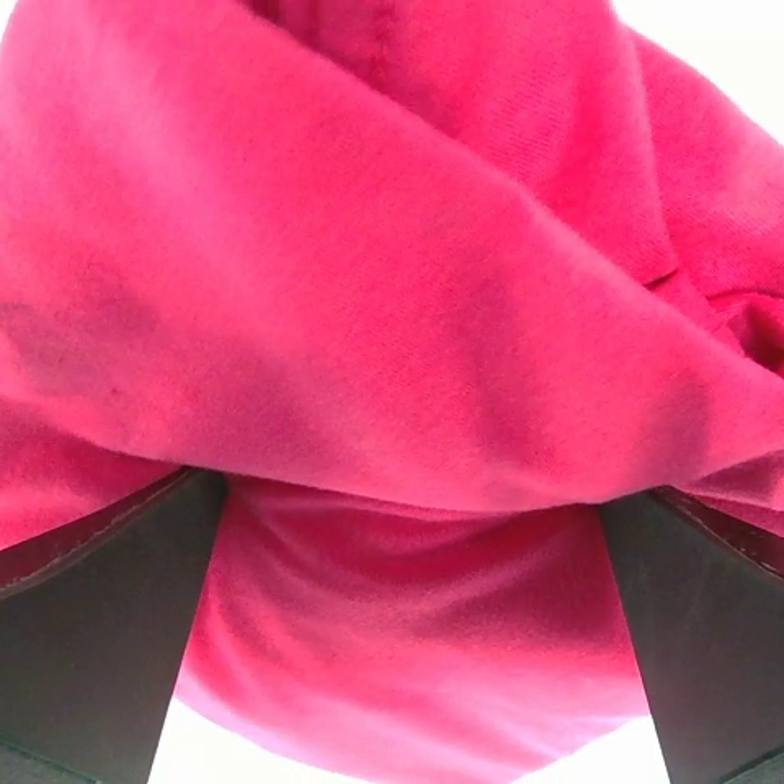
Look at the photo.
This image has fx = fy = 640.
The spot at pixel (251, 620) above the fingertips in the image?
No.

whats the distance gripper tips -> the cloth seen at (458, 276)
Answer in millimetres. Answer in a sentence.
From the fingertips, the distance to the cloth seen at (458, 276) comes to 64 mm.

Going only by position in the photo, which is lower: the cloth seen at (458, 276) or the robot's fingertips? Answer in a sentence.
The robot's fingertips are lower in the photo.

